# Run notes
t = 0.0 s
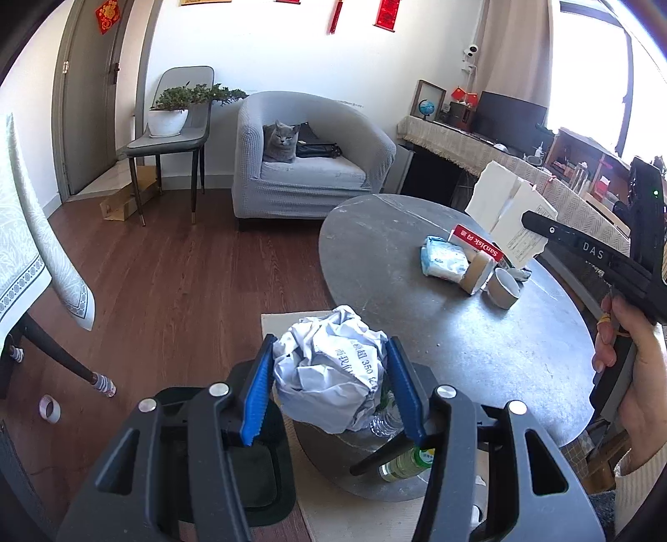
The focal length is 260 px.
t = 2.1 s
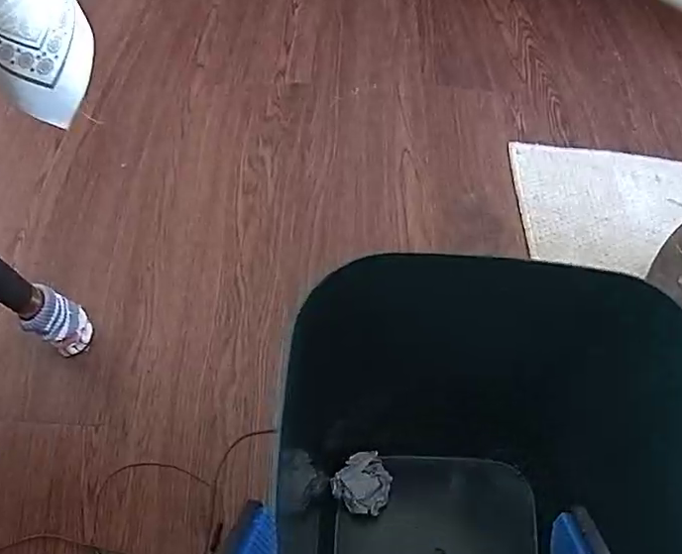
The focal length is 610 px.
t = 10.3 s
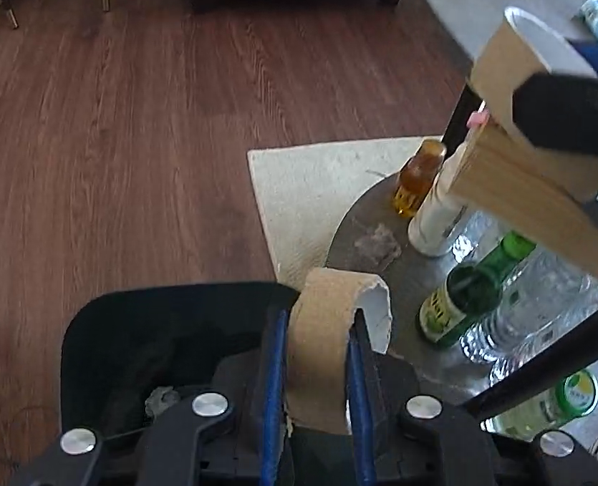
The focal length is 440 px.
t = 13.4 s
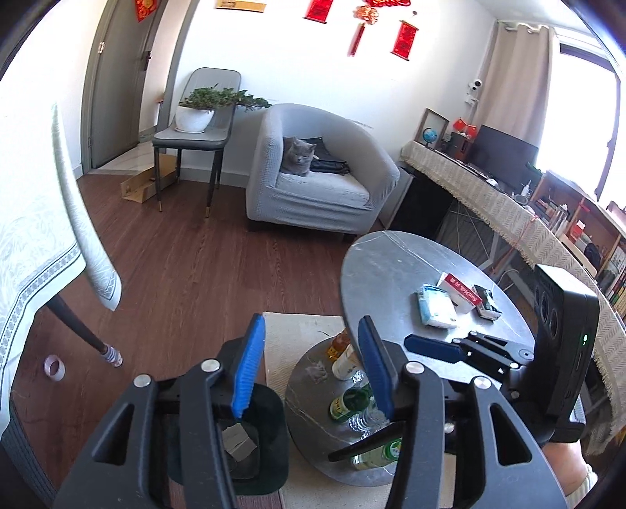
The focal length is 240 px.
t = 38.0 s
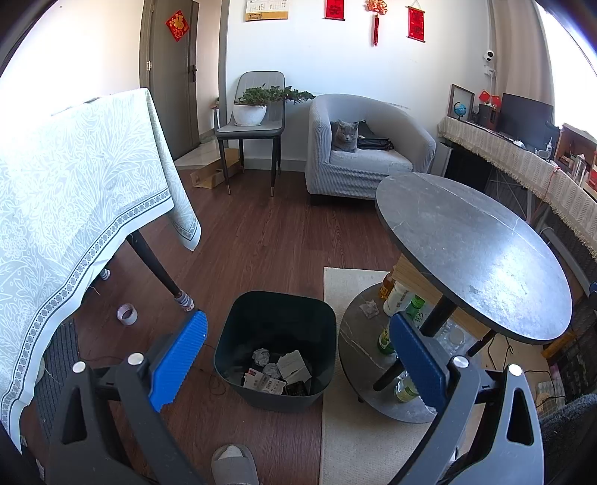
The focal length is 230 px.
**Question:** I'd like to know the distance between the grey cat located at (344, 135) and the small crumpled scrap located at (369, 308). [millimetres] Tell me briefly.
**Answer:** approx 826 millimeters

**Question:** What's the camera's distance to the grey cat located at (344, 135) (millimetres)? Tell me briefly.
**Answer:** 1021 millimeters or so.

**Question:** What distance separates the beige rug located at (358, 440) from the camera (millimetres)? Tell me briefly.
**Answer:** About 435 millimeters from the camera.

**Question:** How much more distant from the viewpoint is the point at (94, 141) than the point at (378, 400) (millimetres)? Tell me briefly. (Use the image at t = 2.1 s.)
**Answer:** 322 millimeters.

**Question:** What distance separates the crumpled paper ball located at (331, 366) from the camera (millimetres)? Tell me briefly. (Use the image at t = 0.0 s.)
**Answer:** 95 millimeters from the camera.

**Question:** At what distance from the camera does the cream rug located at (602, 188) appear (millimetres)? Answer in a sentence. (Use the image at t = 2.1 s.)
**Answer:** It's 714 millimeters away.

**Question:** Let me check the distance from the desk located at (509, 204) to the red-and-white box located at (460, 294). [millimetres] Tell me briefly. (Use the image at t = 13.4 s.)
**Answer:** Around 892 millimeters, point to point.

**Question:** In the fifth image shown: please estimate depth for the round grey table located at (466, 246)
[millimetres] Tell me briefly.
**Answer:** Roughly 268 millimeters.

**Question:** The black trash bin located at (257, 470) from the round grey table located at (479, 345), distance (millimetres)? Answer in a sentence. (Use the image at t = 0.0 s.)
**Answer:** I'd say 551 millimeters.

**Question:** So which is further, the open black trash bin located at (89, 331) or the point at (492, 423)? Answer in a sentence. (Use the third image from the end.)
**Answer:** My answer is the point at (492, 423).

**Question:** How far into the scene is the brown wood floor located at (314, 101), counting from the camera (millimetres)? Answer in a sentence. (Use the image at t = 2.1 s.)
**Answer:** It's 798 millimeters away.

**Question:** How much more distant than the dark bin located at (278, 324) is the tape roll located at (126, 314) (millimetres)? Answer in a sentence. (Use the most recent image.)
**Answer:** Depth difference is 113 millimeters.

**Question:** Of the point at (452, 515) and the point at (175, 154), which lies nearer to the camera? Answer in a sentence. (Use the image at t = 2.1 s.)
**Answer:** It looks like the point at (452, 515) is nearer.

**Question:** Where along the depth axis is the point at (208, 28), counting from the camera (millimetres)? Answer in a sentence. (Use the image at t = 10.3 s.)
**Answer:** Its depth is about 1005 millimeters.

